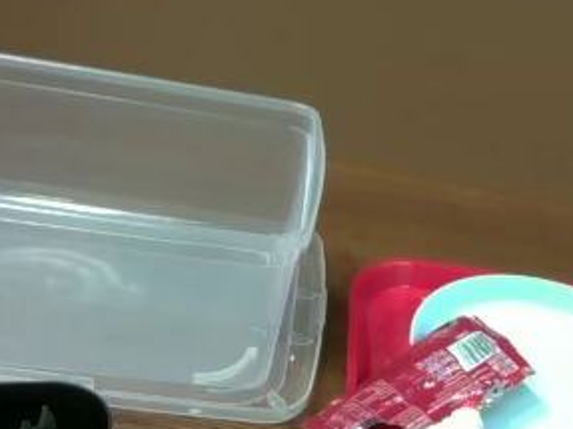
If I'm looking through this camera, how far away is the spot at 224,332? Roughly 32.4 cm.
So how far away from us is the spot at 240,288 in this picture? Roughly 30.0 cm.
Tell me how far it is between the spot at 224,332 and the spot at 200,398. Roughly 3.6 cm.
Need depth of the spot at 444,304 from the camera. Roughly 39.9 cm.
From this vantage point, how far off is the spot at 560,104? Roughly 54.9 cm.
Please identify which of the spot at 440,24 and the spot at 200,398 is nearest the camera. The spot at 200,398.
